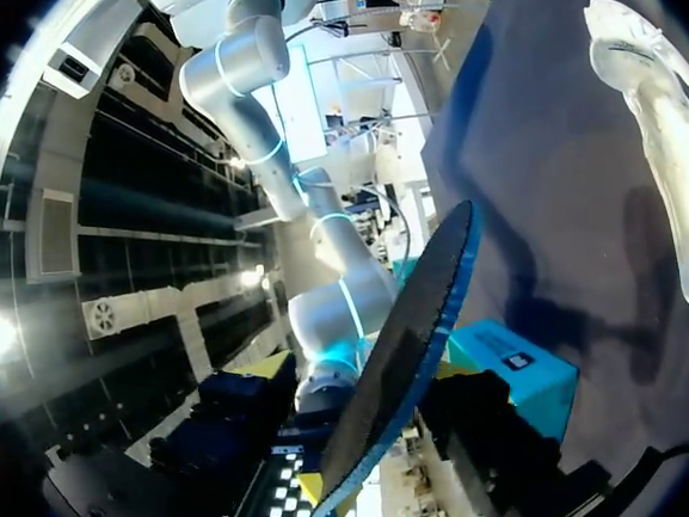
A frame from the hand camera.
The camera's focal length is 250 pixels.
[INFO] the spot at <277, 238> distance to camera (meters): 7.41
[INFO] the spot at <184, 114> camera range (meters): 4.08
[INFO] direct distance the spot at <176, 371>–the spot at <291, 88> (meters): 5.48
